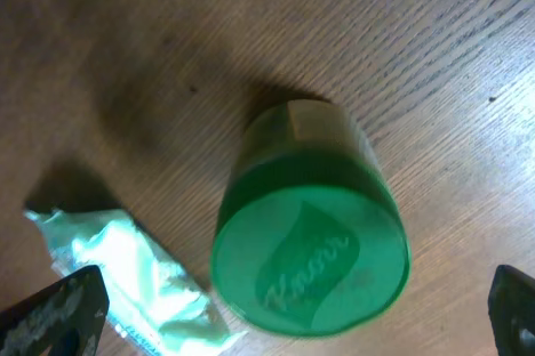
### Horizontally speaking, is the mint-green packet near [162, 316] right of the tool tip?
No

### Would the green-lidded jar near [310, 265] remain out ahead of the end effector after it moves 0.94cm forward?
Yes

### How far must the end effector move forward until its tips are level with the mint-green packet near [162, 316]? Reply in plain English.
Only counting the approach direction, the mint-green packet near [162, 316] is forward of the fingertip plane by 6.8cm.

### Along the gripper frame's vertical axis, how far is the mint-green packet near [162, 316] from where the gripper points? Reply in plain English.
The gripper's vertical error to the mint-green packet near [162, 316], expressed in its own frame, is 9.0cm down.

